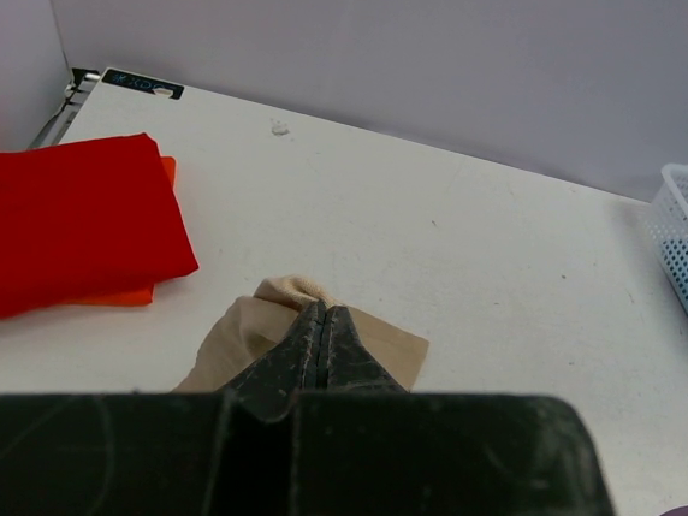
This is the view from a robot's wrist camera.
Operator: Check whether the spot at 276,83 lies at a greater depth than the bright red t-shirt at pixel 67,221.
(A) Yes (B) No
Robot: A
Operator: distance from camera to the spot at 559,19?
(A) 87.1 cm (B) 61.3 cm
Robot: B
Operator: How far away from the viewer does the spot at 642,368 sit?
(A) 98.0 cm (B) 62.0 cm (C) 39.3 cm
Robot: B
